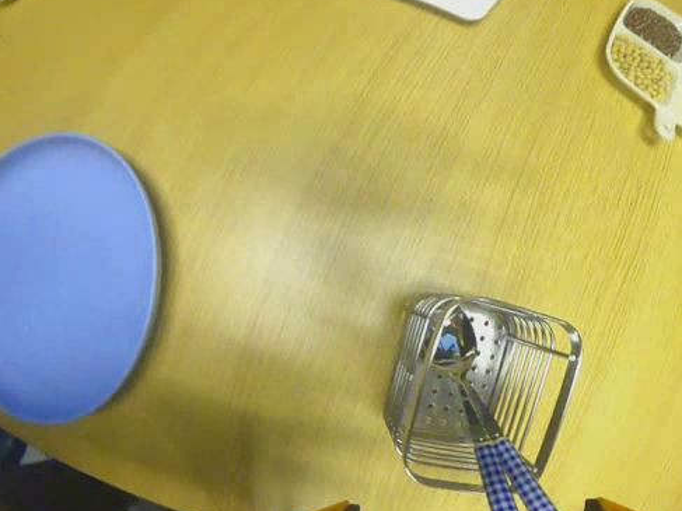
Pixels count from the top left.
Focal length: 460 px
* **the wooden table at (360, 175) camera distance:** 0.31 metres.
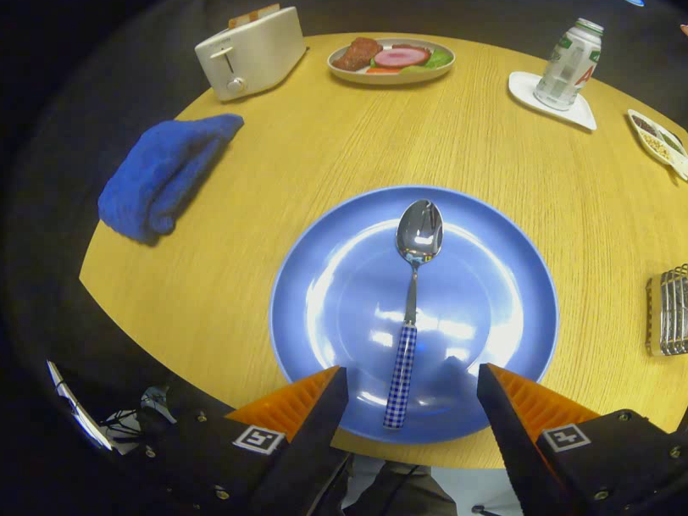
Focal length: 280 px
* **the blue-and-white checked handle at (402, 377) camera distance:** 0.16 metres.
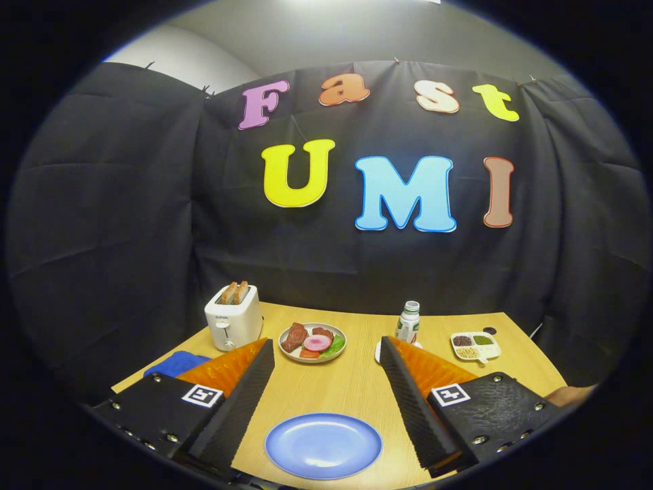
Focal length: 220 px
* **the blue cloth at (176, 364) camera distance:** 0.36 metres.
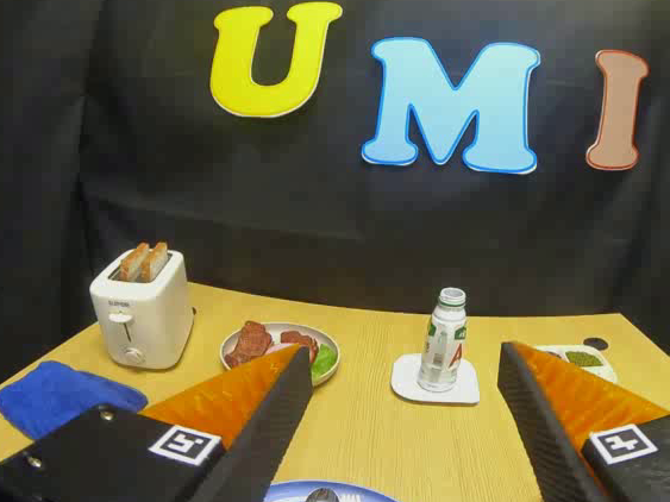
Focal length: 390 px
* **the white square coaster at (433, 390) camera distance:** 0.57 metres.
